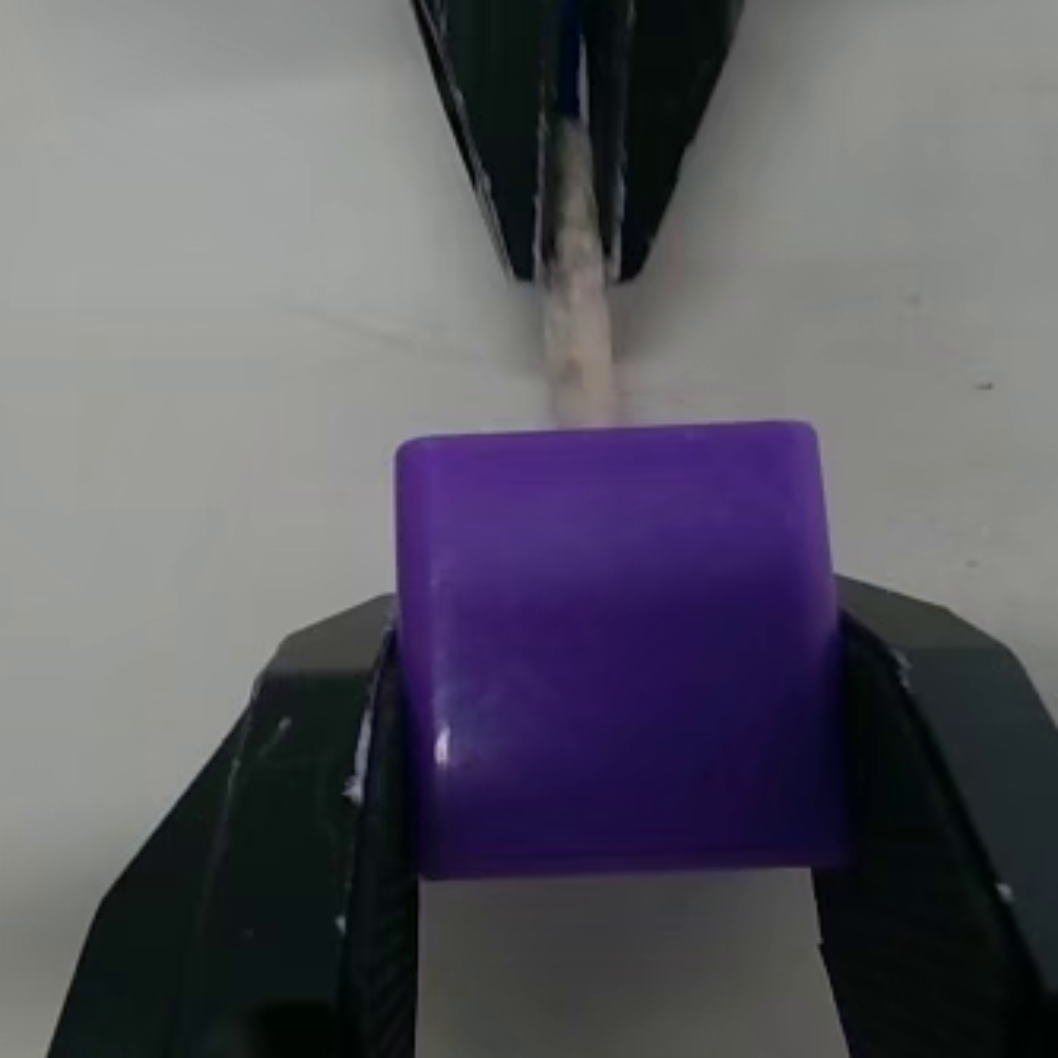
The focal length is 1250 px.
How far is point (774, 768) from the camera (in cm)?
7.7
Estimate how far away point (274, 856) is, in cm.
6.5
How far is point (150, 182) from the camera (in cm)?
11.7
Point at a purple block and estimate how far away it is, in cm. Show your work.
Location: (619, 619)
Opposite edges: (612, 432), (627, 869)
Size in the image = sqrt((627 - 612)**2 + (869 - 432)**2) = 437 px
Real size ~ 2.8 cm
Depth = focal length * real size / size in the image = 1250 * 2.8 / 437 = 8.0 cm
